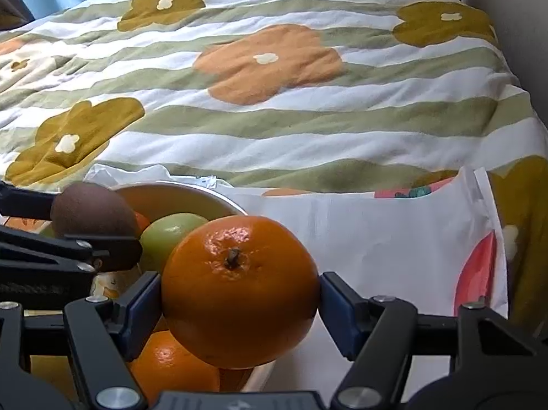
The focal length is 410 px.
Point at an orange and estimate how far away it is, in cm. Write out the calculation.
Position in the image: (238, 284)
Edges: (161, 292), (318, 292)
Span in the image = 318 − 161 = 157 px
Actual span ≈ 4.9 cm
Distance from the camera = focal length × actual span / span in the image = 410 × 4.9 / 157 = 12.8 cm
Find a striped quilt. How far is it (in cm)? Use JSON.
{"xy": [315, 78], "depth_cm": 70.9}
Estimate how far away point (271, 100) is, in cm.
69.0
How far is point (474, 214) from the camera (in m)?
0.228
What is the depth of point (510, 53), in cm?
85.1
